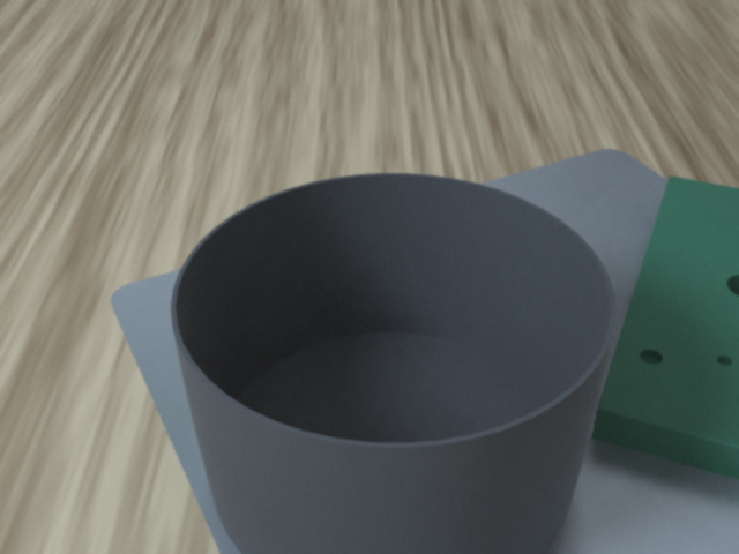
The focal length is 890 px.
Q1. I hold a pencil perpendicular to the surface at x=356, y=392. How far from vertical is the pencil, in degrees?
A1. 0 degrees

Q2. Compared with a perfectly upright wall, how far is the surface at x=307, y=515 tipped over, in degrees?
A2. 2 degrees

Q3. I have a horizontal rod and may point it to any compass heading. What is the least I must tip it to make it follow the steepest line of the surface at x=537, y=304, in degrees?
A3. 88 degrees

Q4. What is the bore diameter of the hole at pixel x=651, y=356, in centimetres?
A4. 0.8 centimetres

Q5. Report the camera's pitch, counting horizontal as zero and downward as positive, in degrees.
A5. 37 degrees

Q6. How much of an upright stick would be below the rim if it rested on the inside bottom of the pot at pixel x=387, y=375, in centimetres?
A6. 6.7 centimetres

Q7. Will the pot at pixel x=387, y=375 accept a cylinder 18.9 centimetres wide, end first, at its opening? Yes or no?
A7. no

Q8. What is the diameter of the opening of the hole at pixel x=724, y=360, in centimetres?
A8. 0.5 centimetres

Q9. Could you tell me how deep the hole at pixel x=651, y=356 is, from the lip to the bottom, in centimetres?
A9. 0.3 centimetres

